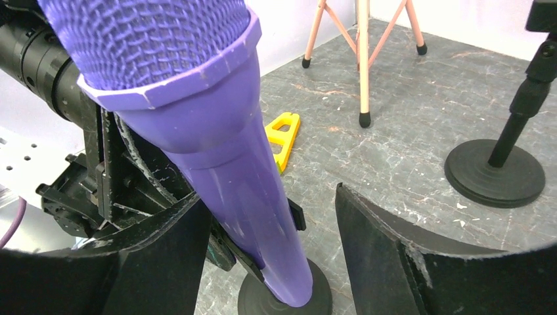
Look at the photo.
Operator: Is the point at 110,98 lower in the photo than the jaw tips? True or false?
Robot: false
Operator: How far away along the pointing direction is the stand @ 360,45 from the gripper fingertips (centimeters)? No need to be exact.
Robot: around 33cm
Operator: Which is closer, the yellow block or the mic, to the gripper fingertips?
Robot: the mic
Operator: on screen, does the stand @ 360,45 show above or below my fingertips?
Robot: above
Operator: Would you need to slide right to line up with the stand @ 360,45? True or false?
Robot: true
